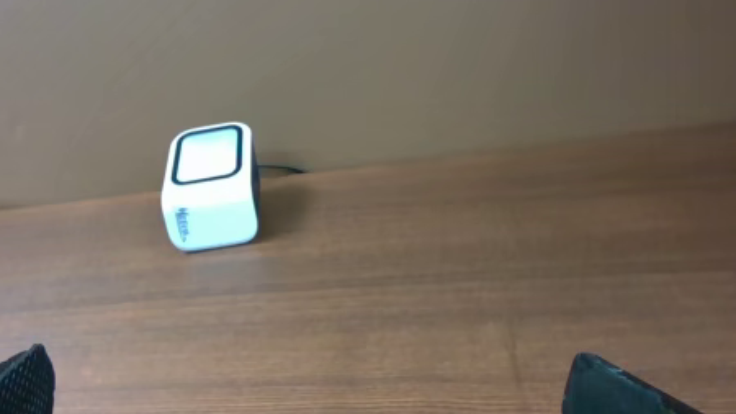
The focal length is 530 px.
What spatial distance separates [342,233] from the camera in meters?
0.507

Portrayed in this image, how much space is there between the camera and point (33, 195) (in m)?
0.664

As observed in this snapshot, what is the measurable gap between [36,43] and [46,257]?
249 millimetres

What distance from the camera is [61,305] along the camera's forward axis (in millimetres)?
456

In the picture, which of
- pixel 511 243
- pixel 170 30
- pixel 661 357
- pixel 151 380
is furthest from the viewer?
pixel 170 30

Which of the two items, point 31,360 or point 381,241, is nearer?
point 31,360

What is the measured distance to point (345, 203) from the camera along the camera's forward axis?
0.560 m

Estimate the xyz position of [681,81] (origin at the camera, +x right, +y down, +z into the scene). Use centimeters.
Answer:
(32.9, -13.4, 59.3)

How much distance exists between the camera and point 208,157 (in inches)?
20.59

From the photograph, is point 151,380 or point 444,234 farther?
point 444,234

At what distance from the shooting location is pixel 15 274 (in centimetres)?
51.4

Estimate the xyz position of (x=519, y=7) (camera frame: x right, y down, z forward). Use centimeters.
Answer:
(15.3, -20.5, 55.4)

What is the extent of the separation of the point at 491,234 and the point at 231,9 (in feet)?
1.162

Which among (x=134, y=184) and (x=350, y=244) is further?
(x=134, y=184)

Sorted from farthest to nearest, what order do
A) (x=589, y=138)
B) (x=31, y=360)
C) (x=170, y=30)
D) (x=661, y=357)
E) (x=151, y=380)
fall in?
(x=589, y=138)
(x=170, y=30)
(x=151, y=380)
(x=661, y=357)
(x=31, y=360)

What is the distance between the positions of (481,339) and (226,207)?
258 millimetres

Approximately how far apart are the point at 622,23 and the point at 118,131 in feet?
1.888

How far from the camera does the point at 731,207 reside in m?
0.470

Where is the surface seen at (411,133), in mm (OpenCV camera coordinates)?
(48, -86, 621)

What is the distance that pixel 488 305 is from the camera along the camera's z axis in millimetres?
395

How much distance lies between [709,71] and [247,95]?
49.4 centimetres

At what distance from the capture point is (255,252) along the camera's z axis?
49.5 centimetres

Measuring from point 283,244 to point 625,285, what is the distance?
28.2 centimetres
